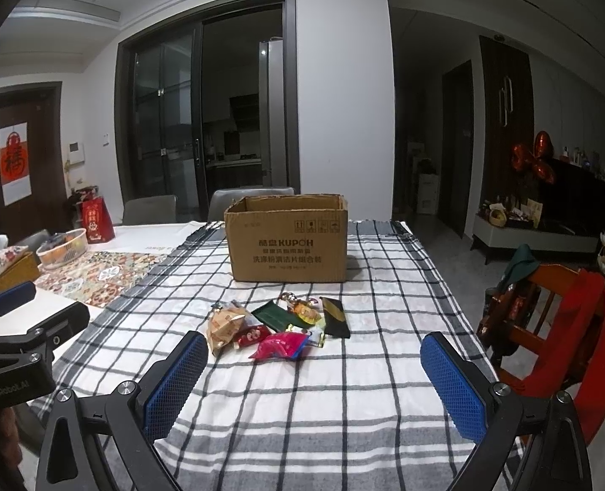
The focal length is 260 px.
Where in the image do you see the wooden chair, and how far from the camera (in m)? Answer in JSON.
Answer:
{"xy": [527, 336], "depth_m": 0.408}

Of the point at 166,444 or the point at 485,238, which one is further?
the point at 485,238

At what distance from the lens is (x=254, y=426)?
23.3 centimetres

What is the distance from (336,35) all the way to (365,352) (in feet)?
5.572

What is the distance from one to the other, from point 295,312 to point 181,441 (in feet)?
0.853

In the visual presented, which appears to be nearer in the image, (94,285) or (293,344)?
(293,344)

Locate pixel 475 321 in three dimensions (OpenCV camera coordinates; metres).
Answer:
(1.079, 0.471, 1.314)

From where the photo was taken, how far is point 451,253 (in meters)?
2.227

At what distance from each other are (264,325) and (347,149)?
1368 mm

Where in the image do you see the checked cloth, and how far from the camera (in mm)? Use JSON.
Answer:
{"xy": [310, 428], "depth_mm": 230}

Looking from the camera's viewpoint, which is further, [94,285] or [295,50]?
[295,50]

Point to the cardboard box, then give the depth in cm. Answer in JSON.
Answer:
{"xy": [287, 243], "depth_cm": 48.6}

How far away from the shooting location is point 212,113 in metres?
3.506

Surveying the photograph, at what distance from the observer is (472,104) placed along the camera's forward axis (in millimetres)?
2055

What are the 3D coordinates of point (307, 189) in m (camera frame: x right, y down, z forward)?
(0.030, -0.358, 1.639)

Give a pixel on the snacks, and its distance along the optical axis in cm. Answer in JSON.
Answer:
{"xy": [276, 323], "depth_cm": 39.2}

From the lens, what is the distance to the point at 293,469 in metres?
0.183

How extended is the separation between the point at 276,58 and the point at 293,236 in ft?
5.439

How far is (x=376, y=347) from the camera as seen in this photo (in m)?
0.342

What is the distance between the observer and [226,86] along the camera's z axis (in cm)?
329.2

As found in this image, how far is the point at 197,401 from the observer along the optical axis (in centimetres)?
26.2
